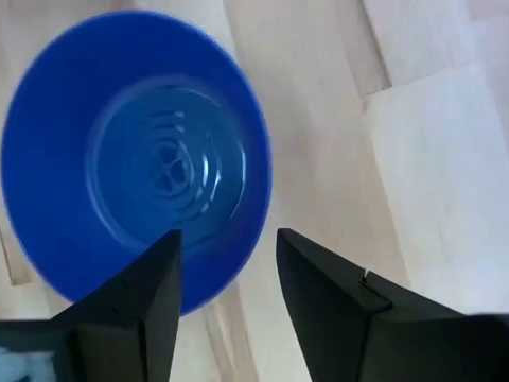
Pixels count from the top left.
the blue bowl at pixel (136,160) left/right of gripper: Left.
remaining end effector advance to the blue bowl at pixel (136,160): 3 inches.
